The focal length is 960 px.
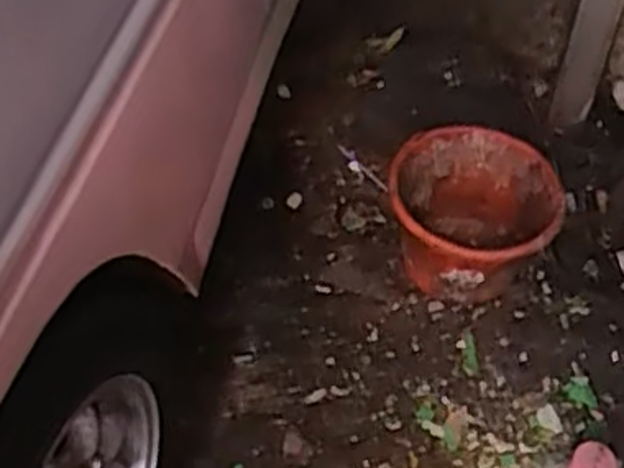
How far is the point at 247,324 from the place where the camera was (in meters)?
1.53

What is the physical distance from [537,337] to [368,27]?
620 mm

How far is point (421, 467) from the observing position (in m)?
1.42

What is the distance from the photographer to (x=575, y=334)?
154.3cm

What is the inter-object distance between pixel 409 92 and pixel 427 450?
24.73 inches

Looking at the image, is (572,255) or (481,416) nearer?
(481,416)

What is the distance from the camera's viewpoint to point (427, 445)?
1.44 metres

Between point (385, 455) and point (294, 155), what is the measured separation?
0.56 meters

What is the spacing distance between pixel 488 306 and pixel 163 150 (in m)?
0.73

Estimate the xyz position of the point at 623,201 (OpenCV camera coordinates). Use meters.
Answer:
(0.537, -0.057, 1.658)

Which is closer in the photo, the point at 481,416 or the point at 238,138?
the point at 238,138

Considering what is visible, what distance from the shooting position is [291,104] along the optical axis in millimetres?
1731

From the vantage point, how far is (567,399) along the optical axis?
147.4cm

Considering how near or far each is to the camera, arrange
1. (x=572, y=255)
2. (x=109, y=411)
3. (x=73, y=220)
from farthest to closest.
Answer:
(x=572, y=255)
(x=109, y=411)
(x=73, y=220)

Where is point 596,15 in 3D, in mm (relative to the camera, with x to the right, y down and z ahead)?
(481, -369, 1614)

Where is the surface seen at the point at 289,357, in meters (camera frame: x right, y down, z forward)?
(-0.035, 0.194, 1.518)

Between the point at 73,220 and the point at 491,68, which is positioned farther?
the point at 491,68

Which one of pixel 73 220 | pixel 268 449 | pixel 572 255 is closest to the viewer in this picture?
pixel 73 220

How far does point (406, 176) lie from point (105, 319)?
0.70 meters

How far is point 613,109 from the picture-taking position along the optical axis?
1744 mm

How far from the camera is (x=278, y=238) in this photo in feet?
5.30

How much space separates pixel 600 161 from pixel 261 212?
0.59 meters

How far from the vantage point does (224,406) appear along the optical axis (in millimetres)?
1480
